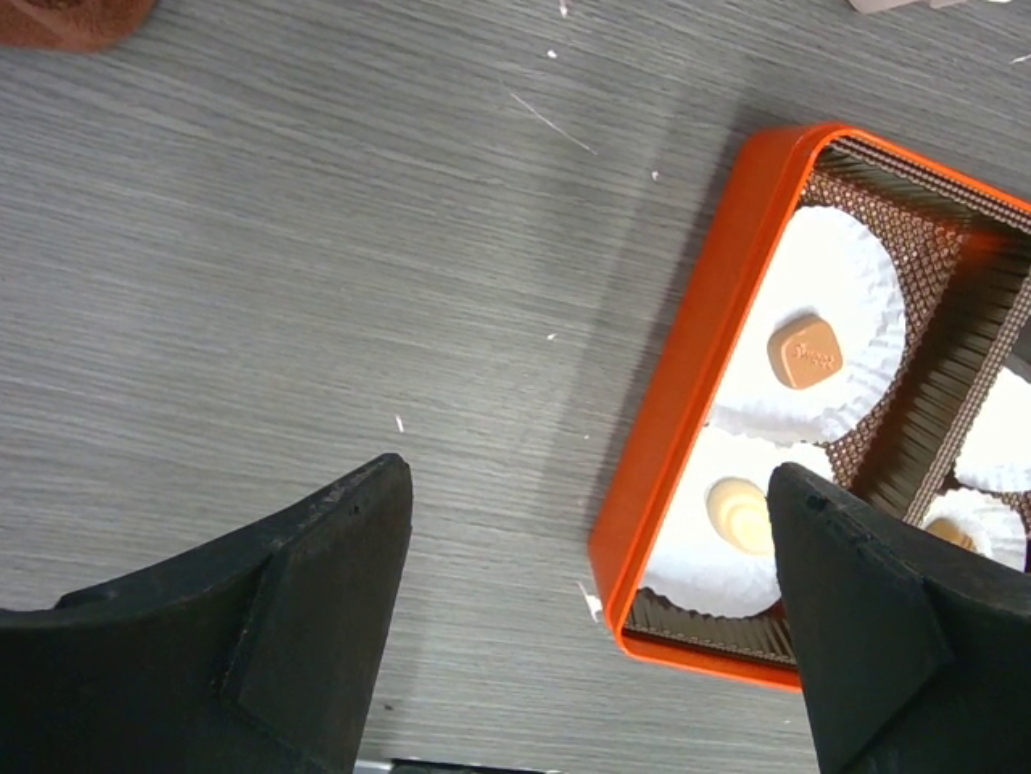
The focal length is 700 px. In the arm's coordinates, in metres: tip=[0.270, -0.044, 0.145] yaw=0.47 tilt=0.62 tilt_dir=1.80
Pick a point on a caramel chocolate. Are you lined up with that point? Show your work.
Caramel chocolate: at (806, 350)
Spot straight below the gripper: (536, 347)
Gap right in the picture ≈ 0.106 m
Gap up in the picture ≈ -0.002 m
Picture right, in the arm's axes = (cos(yaw), sin(yaw)) = (cos(0.47), sin(0.47)) = (0.892, 0.453)
Picture up, in the arm's axes = (-sin(yaw), cos(yaw)) = (-0.453, 0.892)
Move = gap right × picture right + gap up × picture up = 0.106 × (0.892, 0.453) + (-0.002) × (-0.453, 0.892) = (0.095, 0.046) m
Goal = tip + move = (0.270, -0.044) + (0.095, 0.046) = (0.365, 0.002) m
Distance to move = √(0.095² + 0.046²) = 0.106 m
Lined up (within 0.02 m)? 0.106 ≥ 0.02, so no
